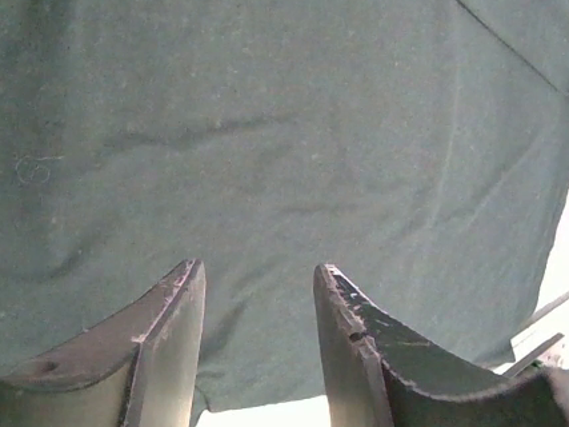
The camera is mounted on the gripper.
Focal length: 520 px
Along the viewing direction, how far away is the spot at (267, 167), in inches? Return JSON.
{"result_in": 11.5}
Along the viewing direction, how far away is the spot at (447, 224), in inches? Return JSON.
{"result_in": 17.0}
Along the viewing direction, how far away is the spot at (365, 320), in inches? Return JSON.
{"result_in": 3.9}
Along the viewing direction, how far away is the spot at (264, 22), in inches? Return JSON.
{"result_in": 10.6}
Along the viewing direction, how far away is the spot at (479, 104), in inches? Return JSON.
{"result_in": 16.7}
